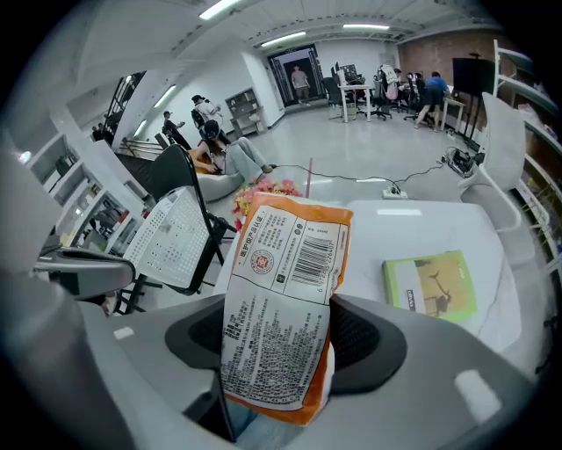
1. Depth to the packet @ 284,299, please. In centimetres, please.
7.5 cm
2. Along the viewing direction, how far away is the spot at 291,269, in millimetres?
83 mm
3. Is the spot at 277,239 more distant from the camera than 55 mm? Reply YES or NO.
YES
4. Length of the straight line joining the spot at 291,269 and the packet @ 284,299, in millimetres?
19 mm
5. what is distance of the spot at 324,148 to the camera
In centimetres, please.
159.7 cm
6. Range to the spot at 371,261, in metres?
0.281 m
